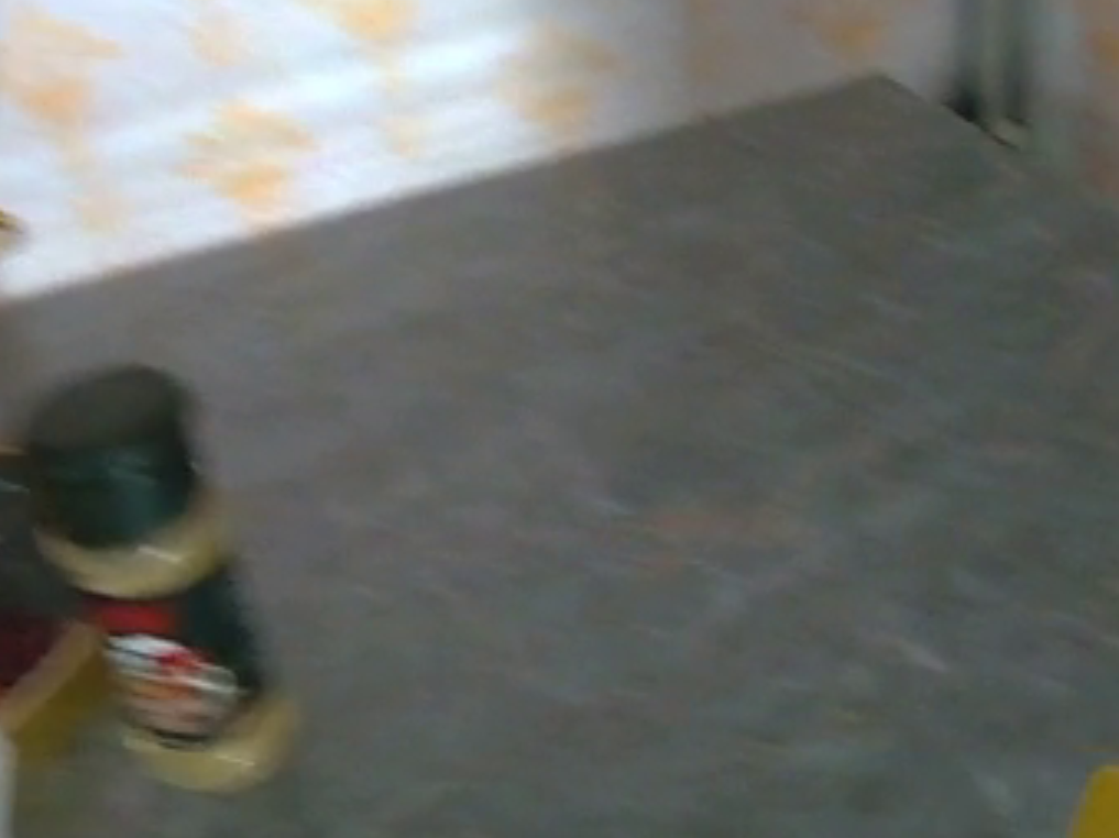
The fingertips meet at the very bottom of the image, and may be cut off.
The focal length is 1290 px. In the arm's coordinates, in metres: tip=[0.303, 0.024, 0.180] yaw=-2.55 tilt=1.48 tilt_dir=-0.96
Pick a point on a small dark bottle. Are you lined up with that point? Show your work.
Small dark bottle: pixel (140, 572)
Spot straight below the gripper: below the picture
Gap right in the picture: about -0.083 m
Gap up in the picture: about 0.157 m
Picture right, in the arm's axes = (cos(yaw), sin(yaw)) = (cos(-2.55), sin(-2.55)) = (-0.830, -0.558)
Picture up, in the arm's axes = (-sin(yaw), cos(yaw)) = (0.558, -0.830)
Move = gap right * picture right + gap up * picture up = -0.083 * (-0.830, -0.558) + 0.157 * (0.558, -0.830) = (0.156, -0.084) m
Target = tip + move = (0.303, 0.024) + (0.156, -0.084) = (0.459, -0.060) m
Length of the move = sqrt(0.156^2 + (-0.084)^2) = 0.177 m
Lined up (within 0.02 m)? 0.177 >= 0.02, so no
